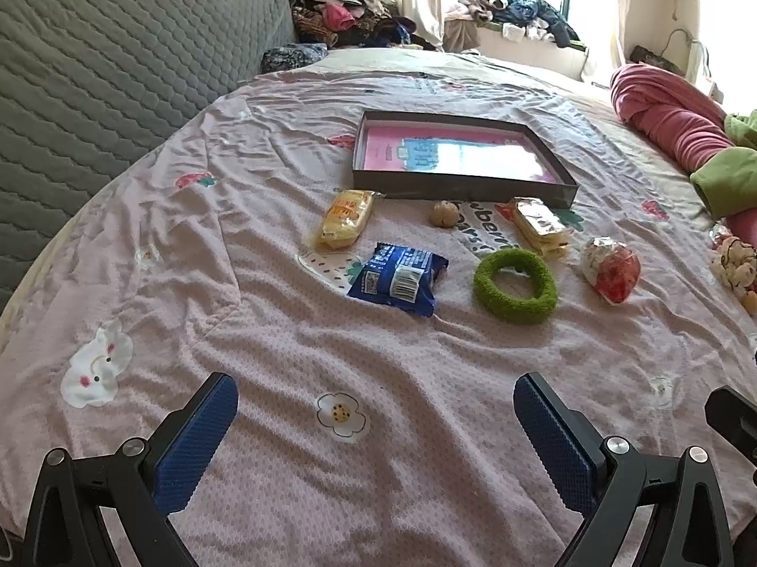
### I'd like the distance from the camera to the bedsheet near (420, 496).
(1) 7.5 cm
(2) 16.0 cm
2

### Teleop here, how wide is the blue snack packet near (399, 276) so I can set the jaws?
(1) 13.6 cm
(2) 8.9 cm
(3) 20.7 cm
(4) 5.9 cm
4

### Kindly provide the distance between the bedsheet near (420, 496) and the blue snack packet near (399, 276).
(1) 31.8 cm
(2) 16.6 cm
2

